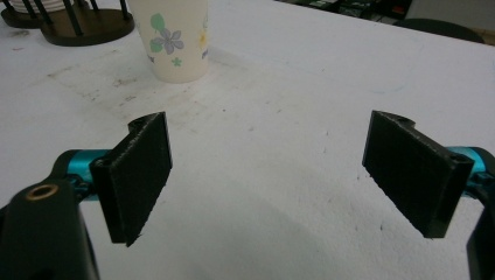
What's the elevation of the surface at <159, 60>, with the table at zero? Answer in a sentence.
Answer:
Measured up from the table, the surface at <159, 60> is at 2.1 centimeters.
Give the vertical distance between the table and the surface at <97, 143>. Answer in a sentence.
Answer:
Measured up from the table, the surface at <97, 143> is at 0.0 centimeters.
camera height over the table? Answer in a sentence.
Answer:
The camera is 12.0 centimeters above the table.
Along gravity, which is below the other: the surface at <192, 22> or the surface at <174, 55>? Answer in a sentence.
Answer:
The one that's lower is the surface at <174, 55>.
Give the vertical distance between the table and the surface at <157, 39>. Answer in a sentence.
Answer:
Relative to the table, the height of the surface at <157, 39> is 4.1 centimeters.
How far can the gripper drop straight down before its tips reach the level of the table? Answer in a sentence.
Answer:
To bring its tips level with the table, the hand must descend 3.8 centimeters.
